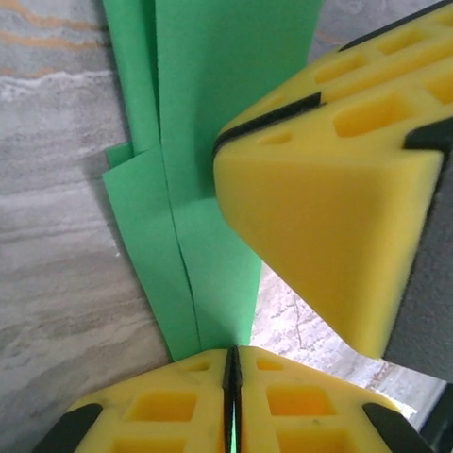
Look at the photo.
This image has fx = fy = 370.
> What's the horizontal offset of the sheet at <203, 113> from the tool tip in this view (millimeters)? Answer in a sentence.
The off-center distance of the sheet at <203, 113> from the gripper centerline is 6mm left.
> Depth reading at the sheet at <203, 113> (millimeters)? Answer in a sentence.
The distance between the lens and the sheet at <203, 113> is 71mm.
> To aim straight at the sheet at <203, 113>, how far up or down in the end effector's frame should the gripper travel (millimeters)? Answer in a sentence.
In end-effector coordinates, the vertical delta from the gripper's pointing axis to the sheet at <203, 113> is 61mm up.
